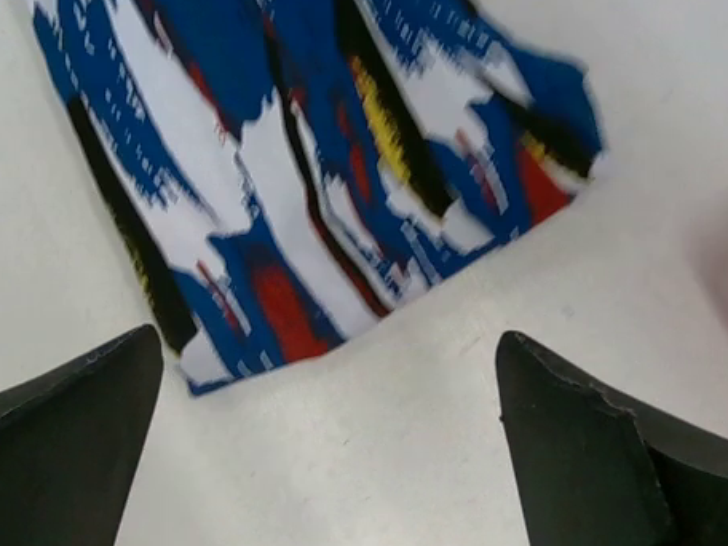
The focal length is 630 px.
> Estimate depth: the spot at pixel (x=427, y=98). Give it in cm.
It's about 34.8 centimeters away.
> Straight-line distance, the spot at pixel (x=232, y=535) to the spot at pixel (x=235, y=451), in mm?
It comes to 50 millimeters.
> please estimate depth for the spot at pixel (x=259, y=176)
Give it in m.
It's roughly 0.369 meters from the lens.
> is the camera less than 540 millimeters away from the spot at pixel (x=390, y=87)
yes
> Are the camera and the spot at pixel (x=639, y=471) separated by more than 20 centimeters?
no
